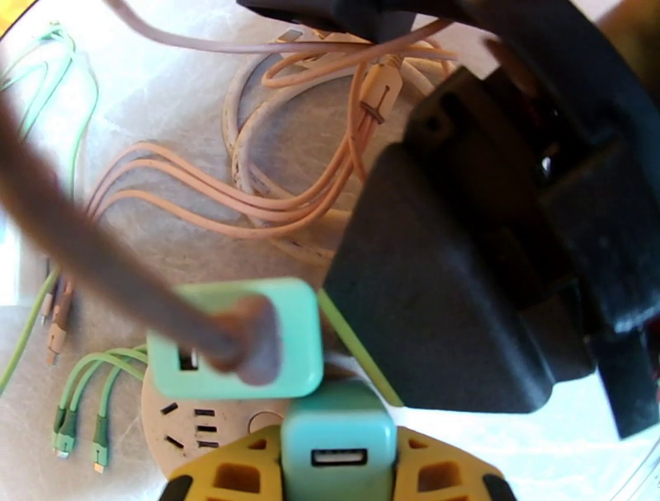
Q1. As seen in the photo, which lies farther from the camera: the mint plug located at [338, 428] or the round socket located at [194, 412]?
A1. round socket

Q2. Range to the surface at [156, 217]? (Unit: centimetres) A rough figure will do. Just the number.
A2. 15

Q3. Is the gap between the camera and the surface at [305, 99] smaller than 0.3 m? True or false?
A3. true

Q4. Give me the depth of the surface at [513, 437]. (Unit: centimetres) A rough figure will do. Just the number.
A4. 14

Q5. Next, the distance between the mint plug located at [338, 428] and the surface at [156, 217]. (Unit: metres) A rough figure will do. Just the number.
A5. 0.13

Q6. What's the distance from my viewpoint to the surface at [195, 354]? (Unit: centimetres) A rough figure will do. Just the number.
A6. 7

